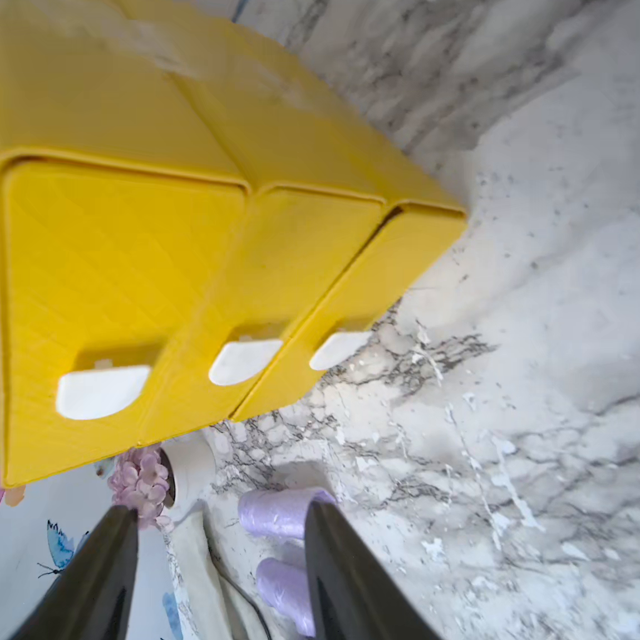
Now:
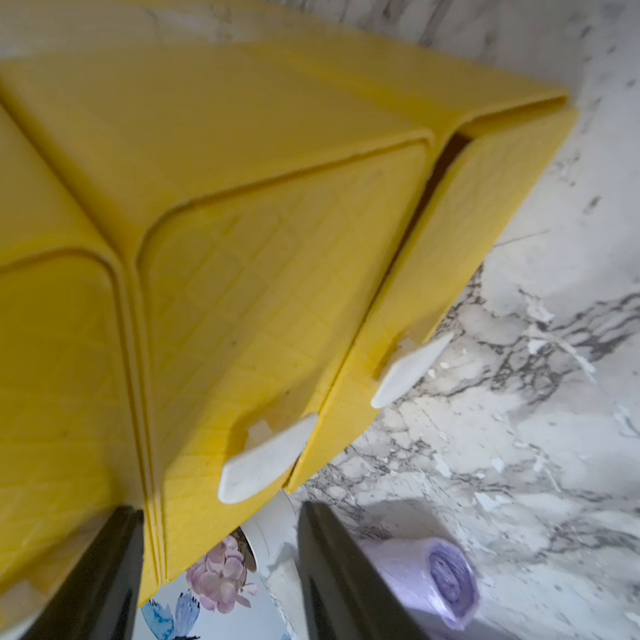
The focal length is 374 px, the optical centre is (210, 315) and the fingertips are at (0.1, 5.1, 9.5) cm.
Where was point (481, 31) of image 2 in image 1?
[436, 159]
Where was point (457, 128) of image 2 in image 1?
[399, 203]
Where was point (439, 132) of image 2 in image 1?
[389, 201]
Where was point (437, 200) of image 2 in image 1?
[380, 238]
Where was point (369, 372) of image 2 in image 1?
[314, 342]
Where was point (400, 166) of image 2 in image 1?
[366, 210]
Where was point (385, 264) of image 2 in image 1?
[346, 264]
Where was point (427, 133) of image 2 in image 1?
[383, 199]
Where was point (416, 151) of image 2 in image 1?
[375, 206]
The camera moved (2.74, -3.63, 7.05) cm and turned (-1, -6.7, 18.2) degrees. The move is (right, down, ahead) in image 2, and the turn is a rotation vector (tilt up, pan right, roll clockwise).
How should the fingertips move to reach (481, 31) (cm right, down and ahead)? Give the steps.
Same point in image 1: (436, 159)
Lens distortion: small, but non-square pixels can throw off triangulation
Depth ~ 13.0 cm
Right of the camera ~ 9.4 cm
Down from the camera ~ -9.2 cm
From the fingertips = (right, down, depth) - fingertips = (9.4, -9.2, 13.0) - (0.1, 5.1, 9.5) = (9.3, -14.3, 3.5) cm
Between the fingers? no
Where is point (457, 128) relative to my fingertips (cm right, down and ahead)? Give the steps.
Same point in image 1: (399, 203)
Lens distortion: small
Without the rotation = (399, 203) rotated by (1, 6.7, -18.2) degrees = (408, 124)
Shift in x = 408 - 457 = -49 px
Pixels from centre = 408 - 210 = 198 px
Depth = (focal length * move right - pixels from centre * move ahead) / shift = (374 * 2.74 - 198 * 7.05) / (-49) = (1024.76 - 1395.9) / (-49) = -371.14 / (-49) = 7.6 cm
Right of the camera ~ 5.0 cm
Down from the camera ~ -3.5 cm
From the fingertips = (right, down, depth) - fingertips = (5.0, -3.5, 7.6) - (0.1, 5.1, 9.5) = (4.9, -8.6, -1.9) cm
Between the fingers? no
